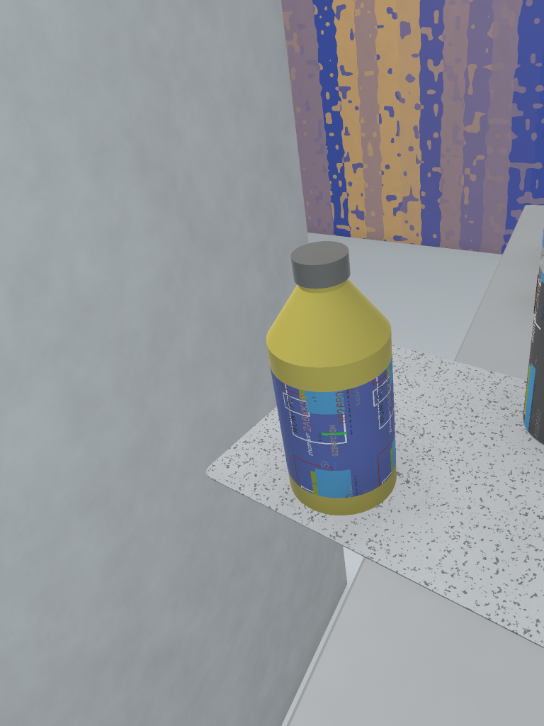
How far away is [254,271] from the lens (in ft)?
2.607

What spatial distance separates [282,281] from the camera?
2.856ft

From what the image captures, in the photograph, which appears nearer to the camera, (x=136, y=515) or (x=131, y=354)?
(x=131, y=354)

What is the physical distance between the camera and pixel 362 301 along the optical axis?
0.317 meters

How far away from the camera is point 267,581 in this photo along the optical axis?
982mm

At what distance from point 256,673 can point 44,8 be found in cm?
96.7

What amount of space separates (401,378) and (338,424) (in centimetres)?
16.3

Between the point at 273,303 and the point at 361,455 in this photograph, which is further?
the point at 273,303

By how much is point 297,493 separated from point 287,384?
0.090 m

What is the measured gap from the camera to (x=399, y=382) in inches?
18.50

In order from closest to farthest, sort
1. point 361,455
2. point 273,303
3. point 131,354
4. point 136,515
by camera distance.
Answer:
point 361,455
point 131,354
point 136,515
point 273,303

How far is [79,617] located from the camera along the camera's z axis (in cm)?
59.6

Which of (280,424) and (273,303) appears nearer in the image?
(280,424)

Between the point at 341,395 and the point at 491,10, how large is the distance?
242.7cm

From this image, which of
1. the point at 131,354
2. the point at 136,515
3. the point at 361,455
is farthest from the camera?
the point at 136,515

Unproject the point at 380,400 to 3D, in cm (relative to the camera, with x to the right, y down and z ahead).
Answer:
(5.9, 2.1, 33.0)

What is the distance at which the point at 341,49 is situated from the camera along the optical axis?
259.7 centimetres

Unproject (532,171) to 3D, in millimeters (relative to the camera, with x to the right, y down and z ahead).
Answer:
(1048, -769, 2420)

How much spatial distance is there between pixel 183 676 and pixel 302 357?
64.7 centimetres

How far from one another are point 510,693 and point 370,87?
8.928 ft

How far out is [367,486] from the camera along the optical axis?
35.6cm

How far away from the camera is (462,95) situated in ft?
7.932

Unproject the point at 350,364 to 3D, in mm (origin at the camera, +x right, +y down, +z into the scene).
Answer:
(40, 1, 307)
